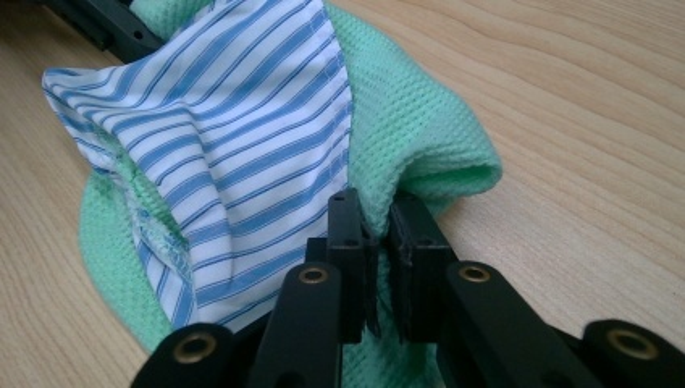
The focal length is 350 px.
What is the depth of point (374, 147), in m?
0.09
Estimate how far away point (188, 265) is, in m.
0.09
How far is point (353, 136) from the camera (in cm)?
10.3
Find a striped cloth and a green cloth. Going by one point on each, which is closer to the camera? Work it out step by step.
Striped cloth: at (222, 113), depth ≈ 12.2 cm
Green cloth: at (422, 151), depth ≈ 8.7 cm
Compare the depths: 8.7 < 12.2
Closer to the camera: green cloth
